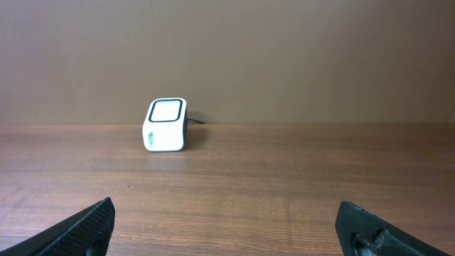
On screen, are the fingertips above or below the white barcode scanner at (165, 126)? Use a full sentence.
The fingertips appear below the white barcode scanner at (165, 126) in the camera image.
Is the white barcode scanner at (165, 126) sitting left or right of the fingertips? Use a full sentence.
The lateral correction needed for the white barcode scanner at (165, 126) is to the left.
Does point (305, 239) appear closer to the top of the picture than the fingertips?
No.
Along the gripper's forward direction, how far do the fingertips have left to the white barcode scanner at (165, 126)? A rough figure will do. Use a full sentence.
Looking down the gripper's axis, the fingertips are behind the white barcode scanner at (165, 126) by 39 centimeters.
